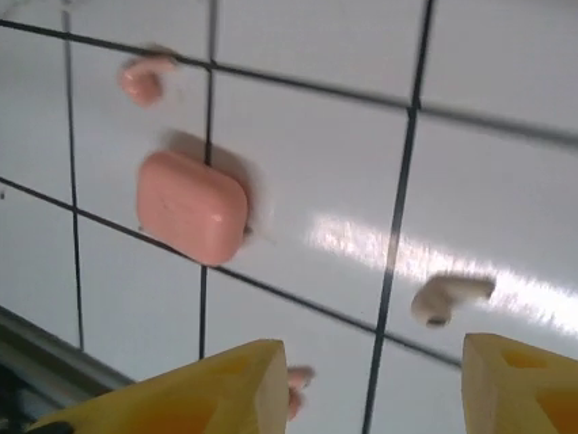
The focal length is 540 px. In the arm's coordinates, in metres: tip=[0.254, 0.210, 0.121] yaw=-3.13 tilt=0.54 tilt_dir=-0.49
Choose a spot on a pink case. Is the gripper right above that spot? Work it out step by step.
Pink case: pixel (191, 206)
Going straight down, the gripper lands at: (518, 199)
Gap right in the image ~ -0.138 m
Gap up in the image ~ -0.012 m
Image right, in the arm's axes = (cos(yaw), sin(yaw)) = (cos(-3.13), sin(-3.13)) = (-1.000, -0.012)
Image up, in the arm's axes = (-sin(yaw), cos(yaw)) = (0.012, -1.000)
Move = gap right * image right + gap up * image up = -0.138 * (-1.000, -0.012) + (-0.012) * (0.012, -1.000) = (0.138, 0.014) m
New position = tip + move = (0.254, 0.210) + (0.138, 0.014) = (0.392, 0.224) m
Distance to move = sqrt(0.138**2 + 0.014**2) = 0.139 m
Lined up (within 0.02 m)? 0.139 >= 0.02, so no
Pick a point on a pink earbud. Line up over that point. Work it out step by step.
Pink earbud: pixel (141, 80)
Going straight down, the gripper lands at: (518, 199)
Gap right in the image ~ -0.173 m
Gap up in the image ~ 0.043 m
Image right, in the arm's axes = (cos(yaw), sin(yaw)) = (cos(-3.13), sin(-3.13)) = (-1.000, -0.012)
Image up, in the arm's axes = (-sin(yaw), cos(yaw)) = (0.012, -1.000)
Move = gap right * image right + gap up * image up = -0.173 * (-1.000, -0.012) + 0.043 * (0.012, -1.000) = (0.174, -0.041) m
New position = tip + move = (0.254, 0.210) + (0.174, -0.041) = (0.428, 0.169) m
Distance to move = sqrt(0.174**2 + (-0.041)**2) = 0.179 m
Lined up to begin with (within 0.02 m)? 0.179 >= 0.02, so no
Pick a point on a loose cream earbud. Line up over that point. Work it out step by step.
Loose cream earbud: pixel (449, 299)
Going straight down, the gripper lands at: (518, 199)
Gap right in the image ~ -0.026 m
Gap up in the image ~ -0.044 m
Image right, in the arm's axes = (cos(yaw), sin(yaw)) = (cos(-3.13), sin(-3.13)) = (-1.000, -0.012)
Image up, in the arm's axes = (-sin(yaw), cos(yaw)) = (0.012, -1.000)
Move = gap right * image right + gap up * image up = -0.026 * (-1.000, -0.012) + (-0.044) * (0.012, -1.000) = (0.025, 0.044) m
New position = tip + move = (0.254, 0.210) + (0.025, 0.044) = (0.279, 0.254) m
Distance to move = sqrt(0.025**2 + 0.044**2) = 0.051 m
Lined up to begin with (within 0.02 m)? 0.051 >= 0.02, so no
